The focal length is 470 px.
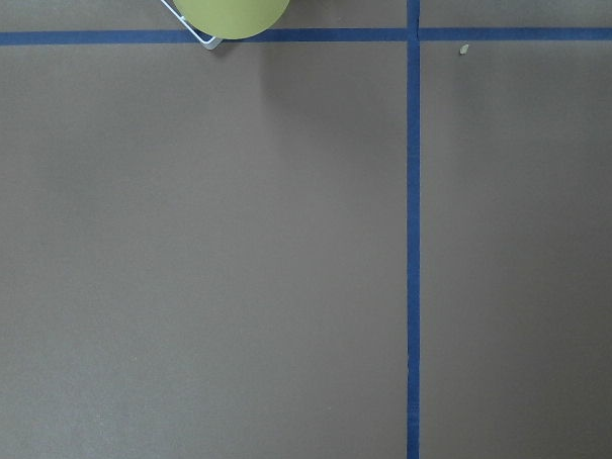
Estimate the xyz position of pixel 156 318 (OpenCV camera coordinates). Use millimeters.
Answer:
(-119, 71, 376)

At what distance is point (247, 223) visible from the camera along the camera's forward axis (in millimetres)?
372

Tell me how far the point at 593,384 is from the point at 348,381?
0.201m

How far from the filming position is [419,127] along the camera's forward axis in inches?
14.50

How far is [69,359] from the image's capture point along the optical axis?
0.377m

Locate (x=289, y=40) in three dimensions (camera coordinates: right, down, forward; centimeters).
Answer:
(-1.2, -14.6, 36.3)

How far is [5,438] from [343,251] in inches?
12.36

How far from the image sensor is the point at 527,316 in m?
0.379

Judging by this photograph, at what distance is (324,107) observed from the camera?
0.367 m

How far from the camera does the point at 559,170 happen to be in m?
0.372

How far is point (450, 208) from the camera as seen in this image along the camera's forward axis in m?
0.373

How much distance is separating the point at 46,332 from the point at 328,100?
0.290 meters

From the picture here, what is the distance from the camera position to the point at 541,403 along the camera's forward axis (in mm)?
383

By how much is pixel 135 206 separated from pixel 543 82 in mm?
335

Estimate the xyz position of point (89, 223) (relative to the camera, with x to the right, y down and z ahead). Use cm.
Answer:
(-17.0, -0.4, 37.0)

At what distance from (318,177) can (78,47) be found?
0.210 m

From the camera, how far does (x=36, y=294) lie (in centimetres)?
37.4

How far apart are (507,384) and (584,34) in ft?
0.933

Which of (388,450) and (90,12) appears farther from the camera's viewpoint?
(388,450)
